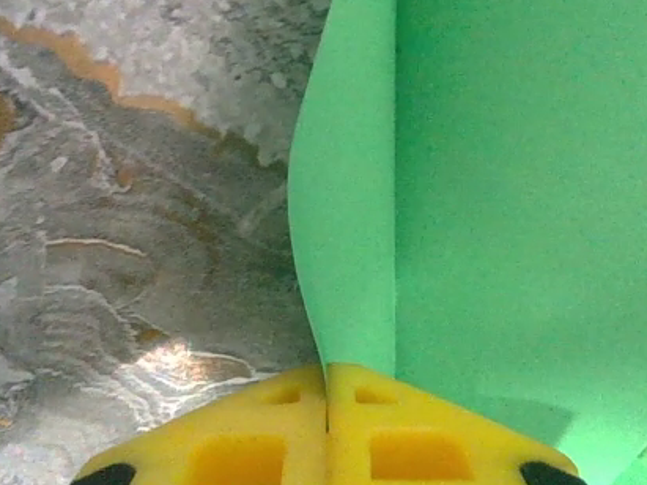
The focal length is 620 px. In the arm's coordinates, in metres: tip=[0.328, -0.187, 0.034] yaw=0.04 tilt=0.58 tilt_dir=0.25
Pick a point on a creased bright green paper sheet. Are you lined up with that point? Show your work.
Creased bright green paper sheet: pixel (550, 175)
Where the gripper would land: (265, 339)
Error right in the image ≈ 0.042 m
Error up in the image ≈ 0.028 m
Image right, in the arm's axes = (cos(yaw), sin(yaw)) = (cos(0.04), sin(0.04)) = (0.999, 0.040)
Image up, in the arm's axes = (-sin(yaw), cos(yaw)) = (-0.040, 0.999)
Move = error right × image right + error up × image up = 0.042 × (0.999, 0.040) + 0.028 × (-0.040, 0.999) = (0.041, 0.030) m
New position = tip + move = (0.328, -0.187) + (0.041, 0.030) = (0.369, -0.157) m
Distance to move = √(0.041² + 0.030²) = 0.051 m
Lined up (within 0.02 m)? 0.051 ≥ 0.02, so no
